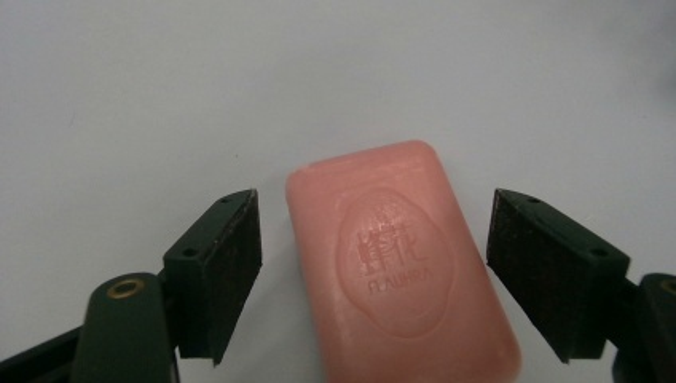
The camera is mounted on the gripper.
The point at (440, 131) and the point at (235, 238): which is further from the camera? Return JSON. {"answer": "point at (440, 131)"}
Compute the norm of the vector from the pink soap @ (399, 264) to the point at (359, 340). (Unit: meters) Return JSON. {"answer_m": 0.023}
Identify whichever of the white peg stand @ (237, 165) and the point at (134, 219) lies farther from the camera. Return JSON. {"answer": null}
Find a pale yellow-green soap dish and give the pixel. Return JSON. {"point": null}
